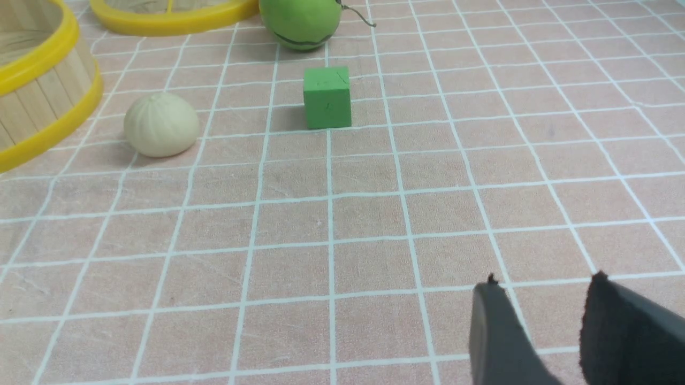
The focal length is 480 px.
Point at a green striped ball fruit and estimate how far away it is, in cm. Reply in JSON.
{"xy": [300, 21], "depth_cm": 44.0}
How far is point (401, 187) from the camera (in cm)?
33.1
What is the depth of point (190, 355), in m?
0.247
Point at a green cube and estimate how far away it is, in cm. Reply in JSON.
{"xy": [326, 97], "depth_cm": 36.6}
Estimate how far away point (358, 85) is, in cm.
43.0
